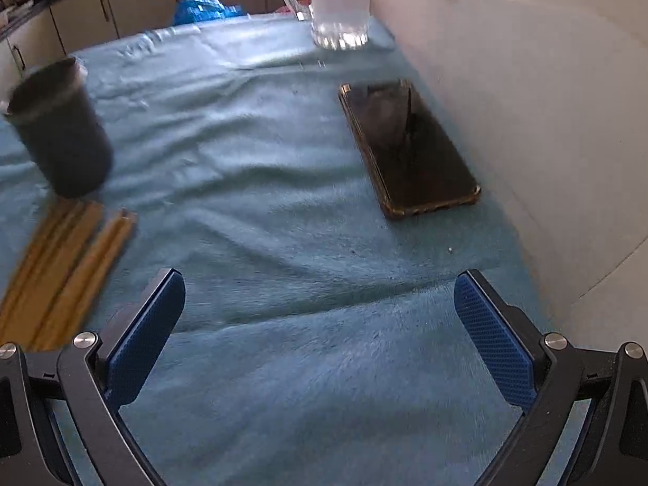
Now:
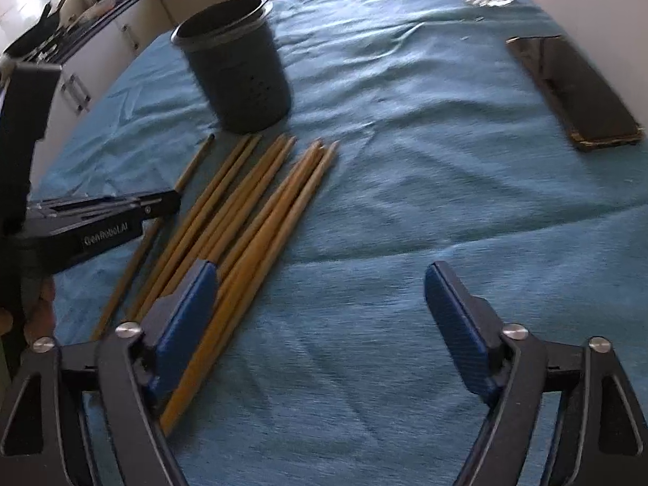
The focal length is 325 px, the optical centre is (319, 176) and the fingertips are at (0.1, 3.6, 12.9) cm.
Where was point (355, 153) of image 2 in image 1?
[150, 226]
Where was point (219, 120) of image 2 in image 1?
[49, 182]
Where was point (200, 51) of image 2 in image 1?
[20, 123]
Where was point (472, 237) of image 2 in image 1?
[245, 320]
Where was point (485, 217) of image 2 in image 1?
[262, 299]
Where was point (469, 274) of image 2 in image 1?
[237, 358]
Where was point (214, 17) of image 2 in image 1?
[32, 90]
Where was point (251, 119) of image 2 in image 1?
[72, 185]
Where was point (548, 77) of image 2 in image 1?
[374, 132]
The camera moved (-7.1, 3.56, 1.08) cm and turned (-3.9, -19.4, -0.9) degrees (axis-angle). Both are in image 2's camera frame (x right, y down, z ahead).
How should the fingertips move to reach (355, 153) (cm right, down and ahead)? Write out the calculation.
In image 1: (150, 226)
Lens distortion: too large to triangulate
Estimated depth: about 23.2 cm
Right of the camera = (x - centre x) * depth / focal length = (355 - 319) * 23.2 / 325 = 2.6 cm
Down from the camera = (y - centre y) * depth / focal length = (153 - 176) * 23.2 / 325 = -1.6 cm
From the fingertips = (right, down, depth) - fingertips = (2.6, -1.6, 23.2) - (0.1, 3.6, 12.9) = (2.5, -5.2, 10.3) cm
Would closing now pinch that exact spot? no
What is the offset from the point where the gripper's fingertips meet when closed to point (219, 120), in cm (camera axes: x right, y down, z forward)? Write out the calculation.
In image 1: (49, 182)
Lens distortion: too large to triangulate
Estimated depth: about 27.8 cm
Right of the camera: about -8.9 cm
Down from the camera: about -5.1 cm
From the fingertips = (right, down, depth) - fingertips = (-8.9, -5.1, 27.8) - (0.1, 3.6, 12.9) = (-9.0, -8.7, 14.9) cm
Would closing now pinch that exact spot? no
